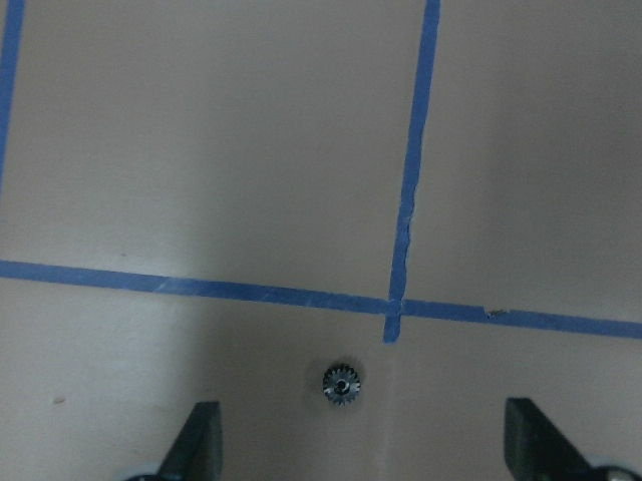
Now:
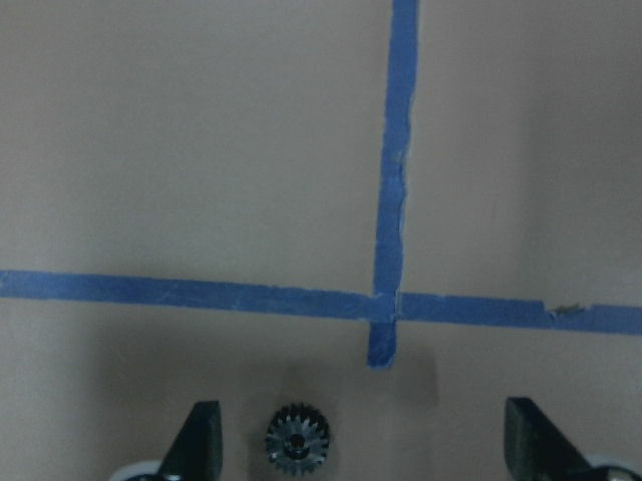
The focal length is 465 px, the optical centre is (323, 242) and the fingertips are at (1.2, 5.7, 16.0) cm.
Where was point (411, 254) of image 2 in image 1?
[411, 276]
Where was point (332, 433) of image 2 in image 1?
[360, 382]
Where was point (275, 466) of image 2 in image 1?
[329, 398]
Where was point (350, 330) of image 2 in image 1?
[374, 320]
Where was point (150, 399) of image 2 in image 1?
[252, 359]
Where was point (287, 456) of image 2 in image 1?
[336, 393]
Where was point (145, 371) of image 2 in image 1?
[250, 342]
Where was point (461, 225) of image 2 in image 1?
[440, 261]
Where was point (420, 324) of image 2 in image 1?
[414, 318]
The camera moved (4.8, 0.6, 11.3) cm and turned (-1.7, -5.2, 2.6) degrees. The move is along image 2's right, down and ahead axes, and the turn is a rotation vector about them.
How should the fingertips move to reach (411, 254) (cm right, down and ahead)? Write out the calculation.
Same point in image 1: (411, 276)
Lens distortion: small
With the camera's turn undone = (411, 276) rotated by (1.7, 5.2, -2.6) degrees = (457, 258)
Disparity in x = 457 - 411 = 46 px
Pixels from centre = 457 - 323 = 134 px
Depth = (focal length · move right - pixels from centre · move ahead) / disparity = (465 · 4.8 - 134 · 11.3) / 46 = (2232 - 1514.2) / 46 = 717.8 / 46 = 15.6 cm
Right of the camera = (x - centre x) · depth / focal length = (411 - 323) · 15.6 / 465 = 3.0 cm
Down from the camera = (y - centre y) · depth / focal length = (254 - 242) · 15.6 / 465 = 0.4 cm
Offset = (right, down, depth) - fingertips = (3.0, 0.4, 15.6) - (1.2, 5.7, 16.0) = (1.8, -5.3, -0.4) cm
Between the fingers? no
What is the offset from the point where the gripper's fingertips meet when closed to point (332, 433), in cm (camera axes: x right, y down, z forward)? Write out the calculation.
Same point in image 1: (360, 382)
Lens distortion: small
With the camera's turn undone = (360, 382) rotated by (1.7, 5.2, -2.6) degrees = (408, 366)
Disparity in x = 408 - 332 = 76 px
Pixels from centre = 408 - 323 = 85 px
Depth = (focal length · move right - pixels from centre · move ahead) / disparity = (465 · 4.8 - 85 · 11.3) / 76 = (2232 - 960.5) / 76 = 1271.5 / 76 = 16.7 cm
Right of the camera = (x - centre x) · depth / focal length = (332 - 323) · 16.7 / 465 = 0.3 cm
Down from the camera = (y - centre y) · depth / focal length = (433 - 242) · 16.7 / 465 = 6.9 cm
Offset = (right, down, depth) - fingertips = (0.3, 6.9, 16.7) - (1.2, 5.7, 16.0) = (-0.9, 1.2, 0.7) cm
Between the fingers? maybe
